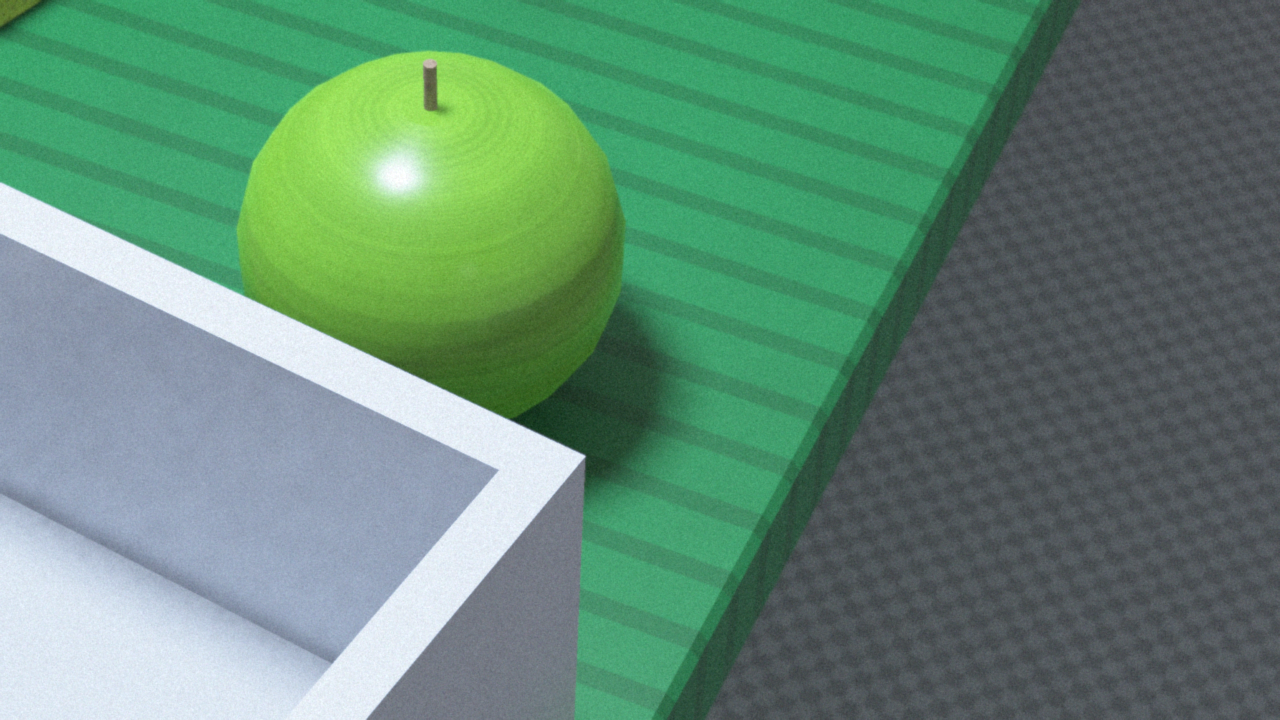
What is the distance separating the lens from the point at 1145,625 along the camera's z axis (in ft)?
4.98

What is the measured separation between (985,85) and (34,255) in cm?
24.0

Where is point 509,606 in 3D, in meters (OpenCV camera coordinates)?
(-0.020, 0.038, 0.445)

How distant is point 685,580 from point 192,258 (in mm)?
129

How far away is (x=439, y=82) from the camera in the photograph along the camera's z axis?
20.54 inches

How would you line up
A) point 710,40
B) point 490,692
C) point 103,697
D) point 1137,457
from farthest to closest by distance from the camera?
point 1137,457 > point 710,40 > point 103,697 > point 490,692

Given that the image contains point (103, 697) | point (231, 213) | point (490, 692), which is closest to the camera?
point (490, 692)

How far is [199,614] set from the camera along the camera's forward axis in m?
0.51

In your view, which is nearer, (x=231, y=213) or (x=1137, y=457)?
(x=231, y=213)

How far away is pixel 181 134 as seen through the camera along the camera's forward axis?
60.9cm

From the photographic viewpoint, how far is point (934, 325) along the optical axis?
5.480 ft

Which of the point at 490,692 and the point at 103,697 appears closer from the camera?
the point at 490,692

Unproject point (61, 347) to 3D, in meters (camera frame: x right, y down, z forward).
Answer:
(-0.099, -0.002, 0.490)

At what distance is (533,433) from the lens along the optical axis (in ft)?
1.48

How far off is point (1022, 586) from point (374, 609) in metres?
1.08

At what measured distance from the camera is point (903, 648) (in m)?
1.50

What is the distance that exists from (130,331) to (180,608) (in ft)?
0.21

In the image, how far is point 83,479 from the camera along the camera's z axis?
513 millimetres

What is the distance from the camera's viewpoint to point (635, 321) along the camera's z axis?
575mm

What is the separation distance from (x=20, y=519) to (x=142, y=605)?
32 mm

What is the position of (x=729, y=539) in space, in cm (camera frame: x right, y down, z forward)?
(1.7, 3.4, 53.6)

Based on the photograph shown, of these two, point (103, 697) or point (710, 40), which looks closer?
point (103, 697)

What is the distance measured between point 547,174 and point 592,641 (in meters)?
0.09
